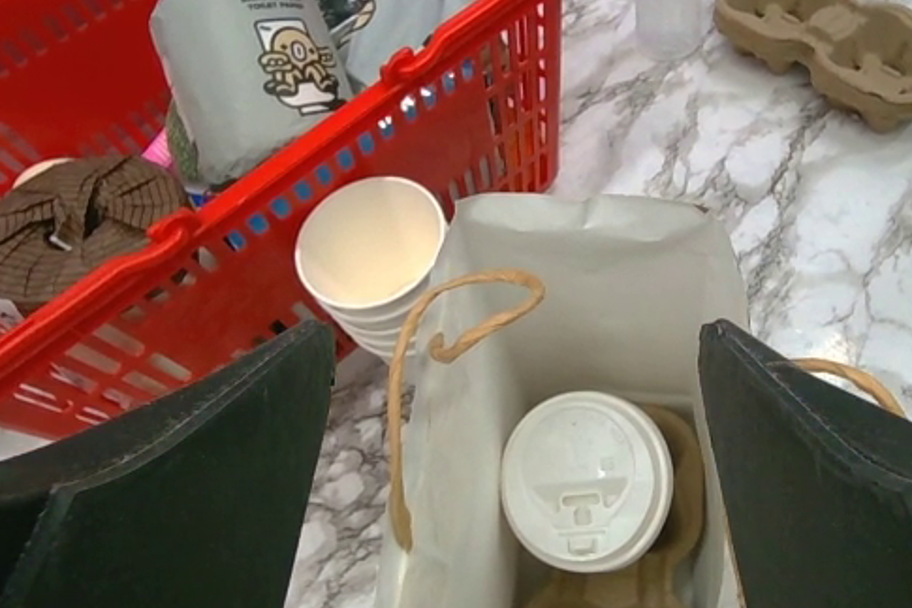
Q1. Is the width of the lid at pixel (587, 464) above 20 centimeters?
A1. nope

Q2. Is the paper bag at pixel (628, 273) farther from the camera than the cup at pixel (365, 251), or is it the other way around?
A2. The cup is farther.

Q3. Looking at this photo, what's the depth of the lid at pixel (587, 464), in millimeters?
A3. It's roughly 374 millimeters from the lens.

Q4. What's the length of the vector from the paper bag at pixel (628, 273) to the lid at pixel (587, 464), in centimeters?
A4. Approximately 10.8 centimeters.

